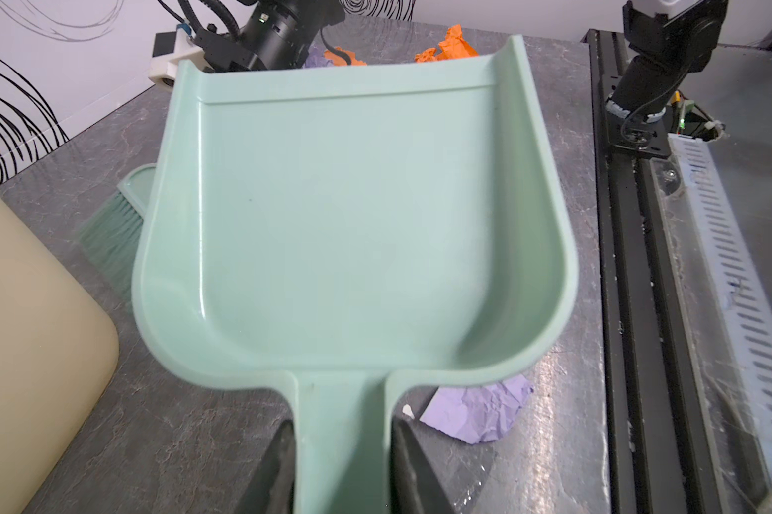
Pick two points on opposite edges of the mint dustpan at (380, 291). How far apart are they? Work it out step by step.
True size: about 13.1 cm
Opposite edges: (133, 311), (578, 276)
Size in the image = sqrt((578 - 133)^2 + (311 - 276)^2) = 446 px
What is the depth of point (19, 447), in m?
0.205
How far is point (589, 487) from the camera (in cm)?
22.2
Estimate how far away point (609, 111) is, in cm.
47.5
